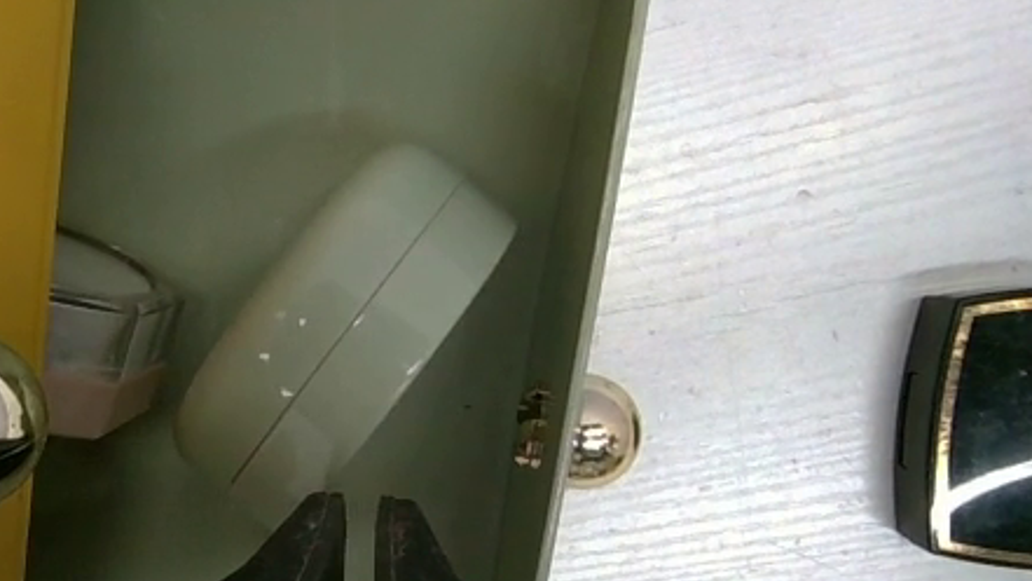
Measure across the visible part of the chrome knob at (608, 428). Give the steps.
Real size ≈ 2.0 cm
Edges: (594, 486), (618, 388)
Size in pixels = sqrt((618 - 594)^2 + (486 - 388)^2) = 101 px
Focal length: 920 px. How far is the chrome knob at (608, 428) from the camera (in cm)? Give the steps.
Distance from the camera = focal length * real size / size in pixels = 920 * 2.0 / 101 = 18.2 cm
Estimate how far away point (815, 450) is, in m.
0.23
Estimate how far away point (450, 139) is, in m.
0.22
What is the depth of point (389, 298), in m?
0.16
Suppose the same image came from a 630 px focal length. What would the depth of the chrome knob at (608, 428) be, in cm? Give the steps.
Distance from the camera = focal length * real size / size in pixels = 630 * 2.0 / 101 = 12.5 cm
